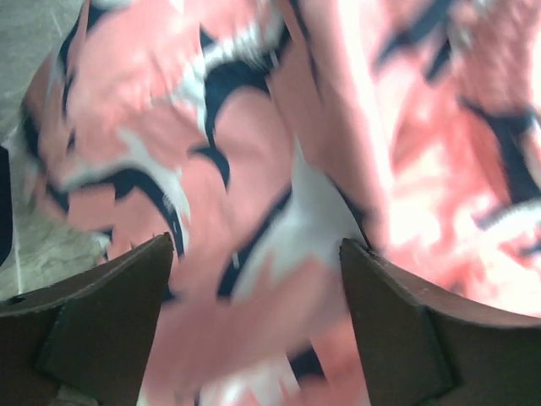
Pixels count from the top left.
depth from camera for the spot at (408, 344) Answer: 7.8 cm
The spot at (408, 344) to the spot at (122, 320), how far? Answer: 8.2 cm
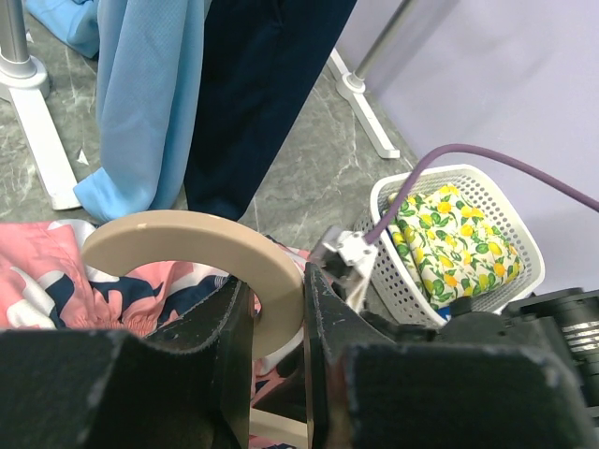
depth from camera for the spot at (415, 290) Answer: 45.0 cm
The spot at (427, 148) to the spot at (85, 207), how far? Answer: 67.5 cm
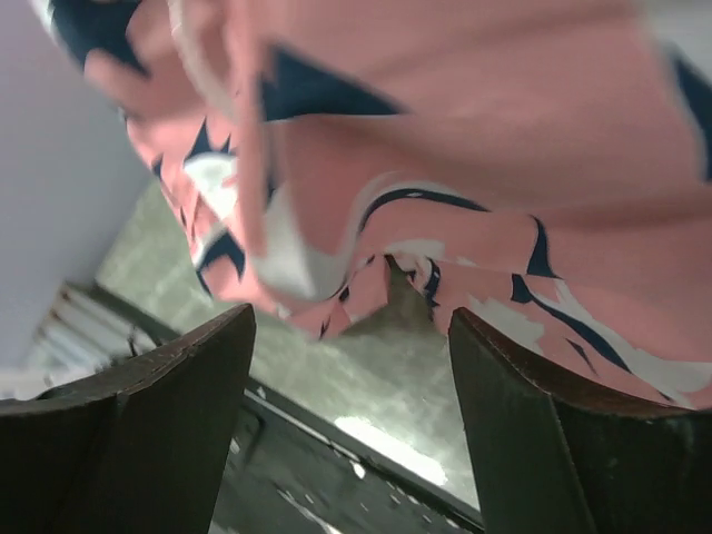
depth from camera for the spot at (32, 227) Answer: 57.1 cm
The spot at (32, 227) to the spot at (99, 251), how far? Answer: 9.4 cm
